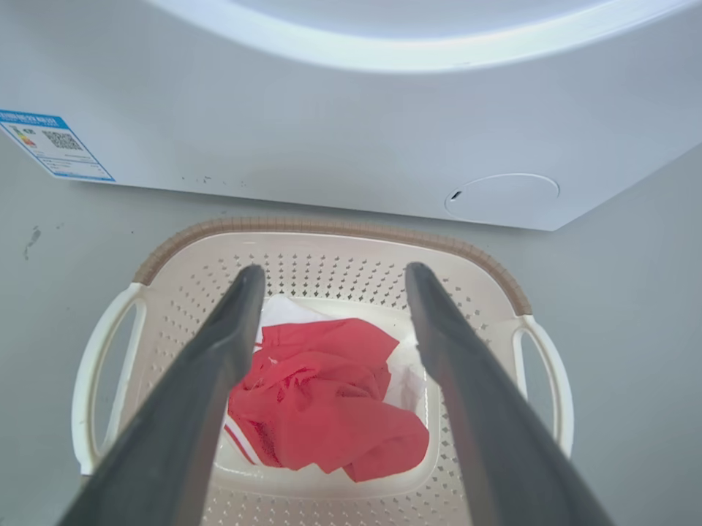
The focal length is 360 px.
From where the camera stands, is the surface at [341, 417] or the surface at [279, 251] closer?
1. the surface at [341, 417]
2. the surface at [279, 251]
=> 1
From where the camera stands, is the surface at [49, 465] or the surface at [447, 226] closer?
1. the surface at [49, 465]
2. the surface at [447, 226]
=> 1
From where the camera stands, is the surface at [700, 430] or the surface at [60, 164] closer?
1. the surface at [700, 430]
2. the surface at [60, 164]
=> 2
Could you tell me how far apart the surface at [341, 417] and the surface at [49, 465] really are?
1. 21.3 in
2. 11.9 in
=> 2
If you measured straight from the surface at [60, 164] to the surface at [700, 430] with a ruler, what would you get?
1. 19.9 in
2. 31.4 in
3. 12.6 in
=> 2
